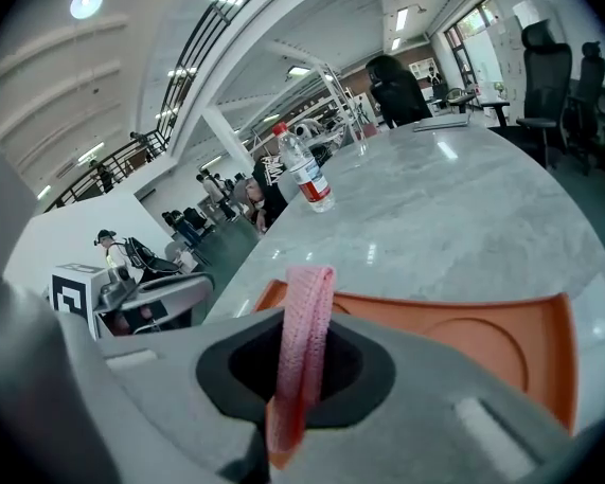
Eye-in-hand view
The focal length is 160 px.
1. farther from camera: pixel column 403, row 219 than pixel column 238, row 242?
no
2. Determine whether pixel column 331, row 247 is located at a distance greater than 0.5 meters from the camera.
no
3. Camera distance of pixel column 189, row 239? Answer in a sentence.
From the lens, pixel column 189, row 239 is about 3.893 meters away.
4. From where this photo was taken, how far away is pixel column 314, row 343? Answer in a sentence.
Looking through the camera, pixel column 314, row 343 is about 0.073 meters away.
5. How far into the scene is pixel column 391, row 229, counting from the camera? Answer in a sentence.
Pixel column 391, row 229 has a depth from the camera of 0.240 meters.
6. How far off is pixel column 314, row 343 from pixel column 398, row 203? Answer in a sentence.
Taking depth into account, pixel column 398, row 203 and pixel column 314, row 343 are 0.290 meters apart.
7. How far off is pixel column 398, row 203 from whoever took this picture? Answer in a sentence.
Relative to the camera, pixel column 398, row 203 sits at a depth of 0.269 meters.
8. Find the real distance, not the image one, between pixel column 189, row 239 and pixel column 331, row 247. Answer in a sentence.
Pixel column 189, row 239 and pixel column 331, row 247 are 4.802 meters apart.
